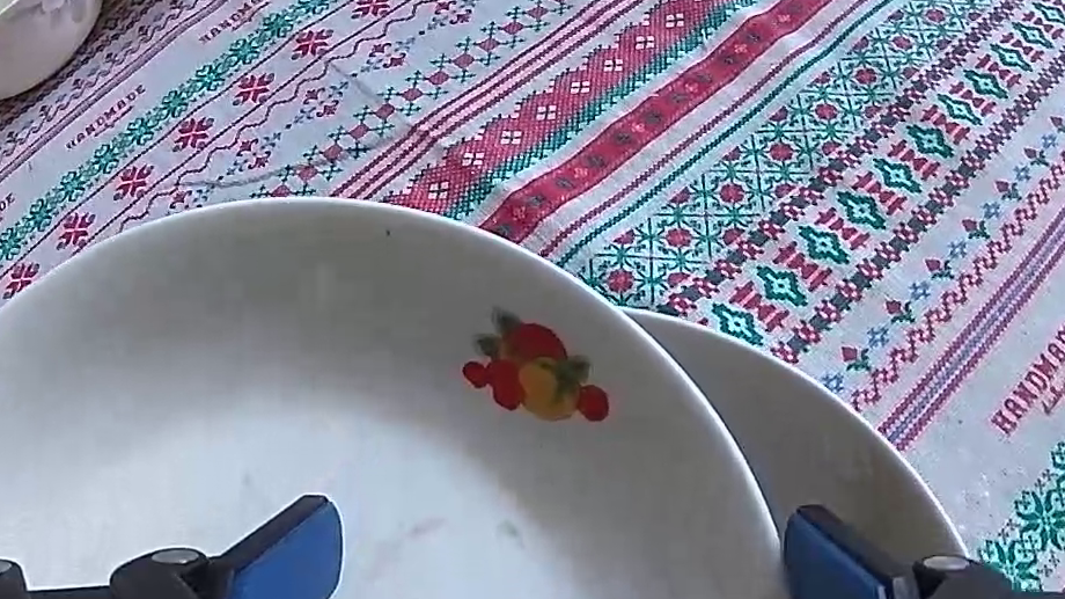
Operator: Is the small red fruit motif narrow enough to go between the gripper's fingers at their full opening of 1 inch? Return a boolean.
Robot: True
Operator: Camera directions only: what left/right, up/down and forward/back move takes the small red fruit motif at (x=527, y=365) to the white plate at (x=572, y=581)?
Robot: Right: 0.3 inches, down: 1.5 inches, back: 0.2 inches.
